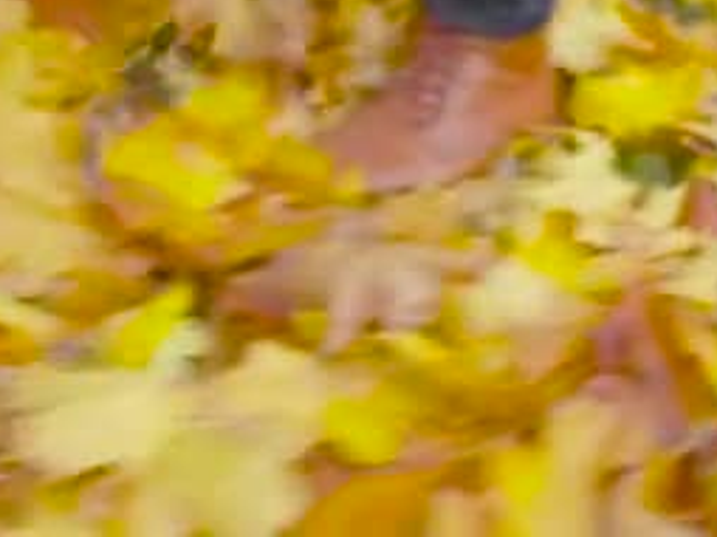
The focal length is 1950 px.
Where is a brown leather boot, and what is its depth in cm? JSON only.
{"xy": [447, 108], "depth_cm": 178.8}
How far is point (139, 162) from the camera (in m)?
1.563
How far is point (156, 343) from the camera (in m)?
1.442
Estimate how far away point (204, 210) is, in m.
1.560
